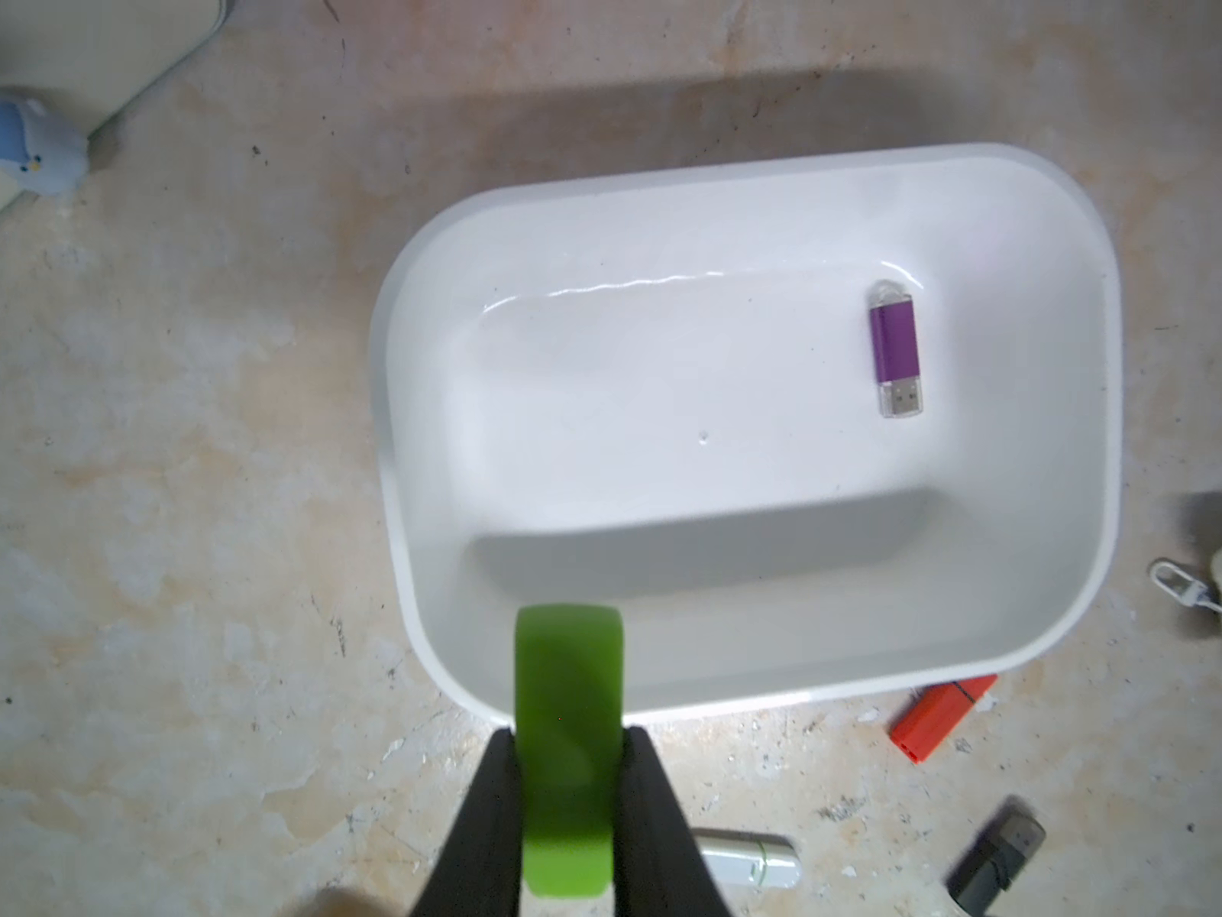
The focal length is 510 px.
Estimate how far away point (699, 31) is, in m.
0.21
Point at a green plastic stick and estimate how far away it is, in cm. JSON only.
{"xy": [567, 638], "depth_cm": 8.1}
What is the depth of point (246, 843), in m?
0.23
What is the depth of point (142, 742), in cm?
22.7
